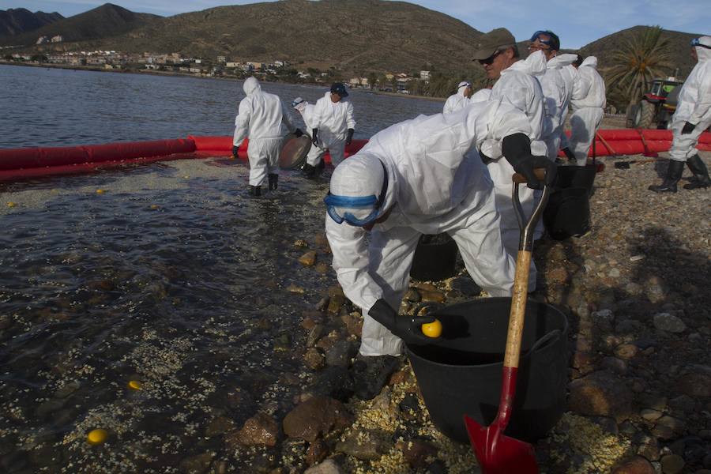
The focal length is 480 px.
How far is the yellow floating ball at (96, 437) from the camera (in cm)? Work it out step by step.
Edges: (86, 436), (107, 436)
Actual size: about 10.1 cm
Size in pixels = 107 - 86 = 21 px
Depth = focal length * actual size / size in pixels = 480 * 10.1 / 21 = 230.9 cm
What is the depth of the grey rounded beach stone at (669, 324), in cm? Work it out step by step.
Edges: (653, 319), (686, 326)
Actual size: about 22.4 cm
Size in pixels = sqrt((686 - 653)^2 + (326 - 319)^2) = 34 px
Depth = focal length * actual size / size in pixels = 480 * 22.4 / 34 = 316.2 cm
